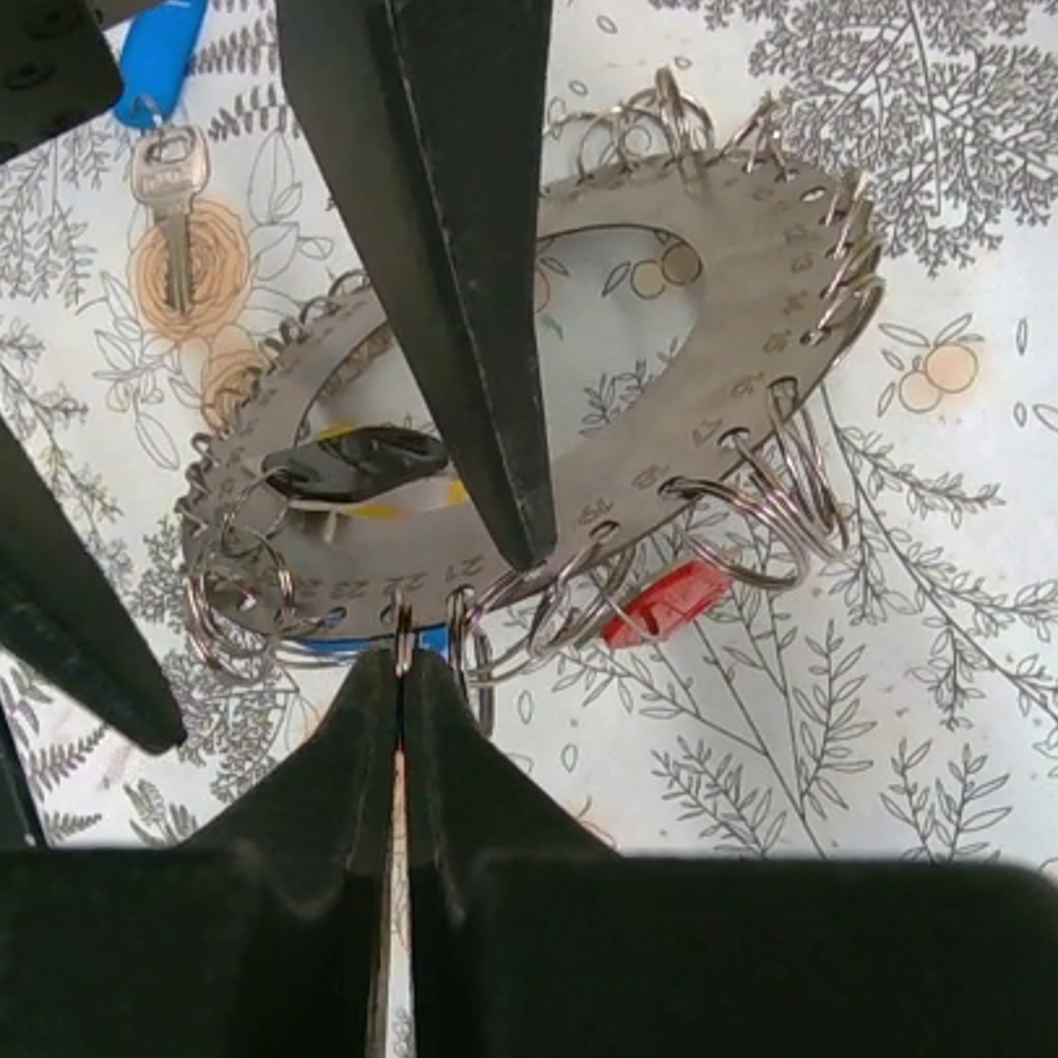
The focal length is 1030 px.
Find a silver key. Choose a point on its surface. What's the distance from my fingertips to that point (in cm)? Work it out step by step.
Where the fingertips would meet: pixel (403, 677), depth ≈ 14.9 cm
Silver key: pixel (170, 157), depth ≈ 28.8 cm
Ahead = object depth - fingertip depth = 28.8 - 14.9 = 13.9 cm
Right of the fingertips ≈ -6.7 cm
Down from the fingertips ≈ -12.9 cm
Straight-line distance = √(ahead² + right² + down²) = √(13.9² + (-6.7)² + (-12.9)²) = 20.1 cm
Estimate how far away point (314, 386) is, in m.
0.225
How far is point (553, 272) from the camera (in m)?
0.243
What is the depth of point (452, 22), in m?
0.087
